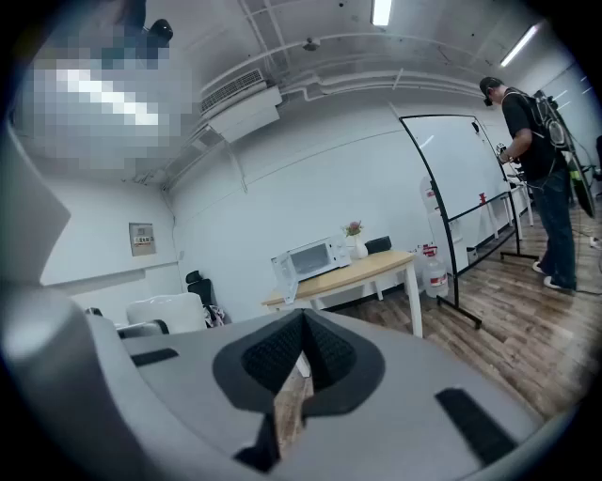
Prompt: Give me the range from the camera to the point at (315, 128). [meters] Use a full sentence.
Response: The distance between the lens and the point at (315, 128) is 1.85 metres.

Prompt: What is the true 3D distance from the point at (391, 259) to the point at (174, 248) (meters)? Use a full sentence.
Response: Between the point at (391, 259) and the point at (174, 248), the distance is 3.42 metres.

Prompt: How far from the camera would you say the point at (249, 301) is (meters)? Use a full sentence.
Response: From where the picture was taken, the point at (249, 301) is about 2.07 metres away.

Prompt: The point at (174, 248) is how far from the camera (meters)? Use a full sentence.
Response: The point at (174, 248) appears at a camera distance of 2.23 metres.

Prompt: Distance of the point at (314, 263) from camera < 0.54 metres? Answer yes or no.
Response: no

Prompt: Distance of the point at (335, 132) from the lens (meters)? Use a full sentence.
Response: The point at (335, 132) appears at a camera distance of 1.80 metres.

Prompt: Checking: how far is the point at (391, 259) from my camera right now (meters)? Use a full sentence.
Response: The distance between the lens and the point at (391, 259) is 0.81 metres.

